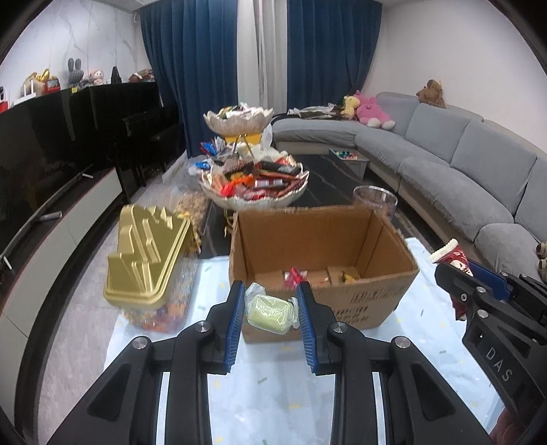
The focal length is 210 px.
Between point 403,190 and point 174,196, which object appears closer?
point 174,196

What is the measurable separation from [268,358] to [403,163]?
1.294m

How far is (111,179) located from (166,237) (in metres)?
1.362

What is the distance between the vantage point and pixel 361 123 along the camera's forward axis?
2.002 metres

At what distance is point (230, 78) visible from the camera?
1976mm

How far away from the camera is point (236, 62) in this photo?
1878 mm

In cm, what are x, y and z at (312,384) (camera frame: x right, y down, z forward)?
(5.6, 22.6, 23.2)

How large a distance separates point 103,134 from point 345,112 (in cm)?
233.1

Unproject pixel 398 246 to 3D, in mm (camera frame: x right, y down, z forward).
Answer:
(178, 32, 266)

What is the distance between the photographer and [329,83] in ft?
7.094

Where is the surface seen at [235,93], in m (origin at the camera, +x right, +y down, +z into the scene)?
(-0.424, -1.472, 2.078)

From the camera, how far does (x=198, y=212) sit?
22.27 inches

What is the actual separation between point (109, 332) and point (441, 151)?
7.910ft

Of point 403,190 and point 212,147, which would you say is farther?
point 403,190

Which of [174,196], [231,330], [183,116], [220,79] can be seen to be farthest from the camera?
[183,116]

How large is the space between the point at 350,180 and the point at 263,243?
576mm

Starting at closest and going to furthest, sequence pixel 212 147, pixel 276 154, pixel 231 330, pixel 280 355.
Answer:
pixel 231 330 < pixel 280 355 < pixel 276 154 < pixel 212 147

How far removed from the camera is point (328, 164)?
3.040ft

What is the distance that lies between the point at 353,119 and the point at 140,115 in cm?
216.2

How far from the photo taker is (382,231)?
1.014 feet

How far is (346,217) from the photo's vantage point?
0.332 m

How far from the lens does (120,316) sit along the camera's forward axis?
30.6cm

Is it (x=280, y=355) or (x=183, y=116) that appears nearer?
(x=280, y=355)
